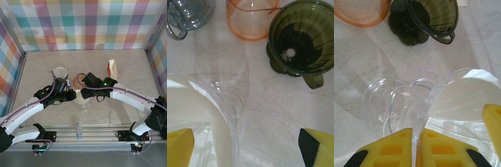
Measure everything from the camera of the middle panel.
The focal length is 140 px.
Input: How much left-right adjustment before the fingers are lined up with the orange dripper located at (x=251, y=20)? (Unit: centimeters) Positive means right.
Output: 1.1
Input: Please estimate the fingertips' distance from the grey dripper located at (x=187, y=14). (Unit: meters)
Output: 0.233
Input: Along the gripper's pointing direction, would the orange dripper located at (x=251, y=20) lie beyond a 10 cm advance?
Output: Yep
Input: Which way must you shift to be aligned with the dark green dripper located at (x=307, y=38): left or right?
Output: right
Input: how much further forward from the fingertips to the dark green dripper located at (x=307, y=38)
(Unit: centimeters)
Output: 17.7
